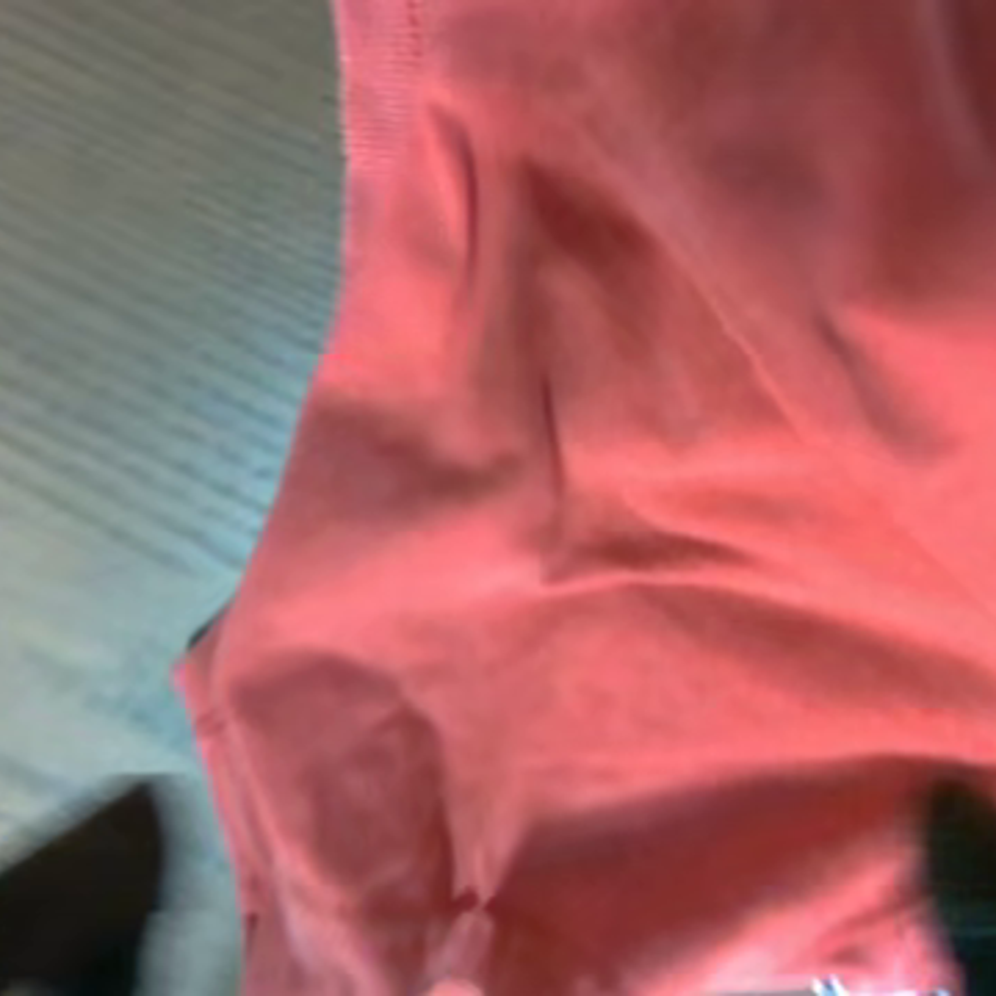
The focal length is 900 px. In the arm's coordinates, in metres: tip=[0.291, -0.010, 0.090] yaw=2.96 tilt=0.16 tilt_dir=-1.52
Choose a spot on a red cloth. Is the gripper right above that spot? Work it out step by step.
Red cloth: at (856, 471)
Going straight down, the gripper lands at: (558, 516)
Gap right in the picture ≈ 0.062 m
Gap up in the picture ≈ 0.011 m
Picture right, in the arm's axes = (cos(yaw), sin(yaw)) = (cos(2.96), sin(2.96)) = (-0.984, 0.181)
Picture up, in the arm's axes = (-sin(yaw), cos(yaw)) = (-0.181, -0.984)
Move = gap right · picture right + gap up · picture up = 0.062 · (-0.984, 0.181) + 0.011 · (-0.181, -0.984) = (-0.063, 0.000) m
Target = tip + move = (0.291, -0.010) + (-0.063, 0.000) = (0.228, -0.010) m
Distance to move = √((-0.063)² + 0.000²) = 0.063 m
Lined up (within 0.02 m)? 0.063 ≥ 0.02, so no
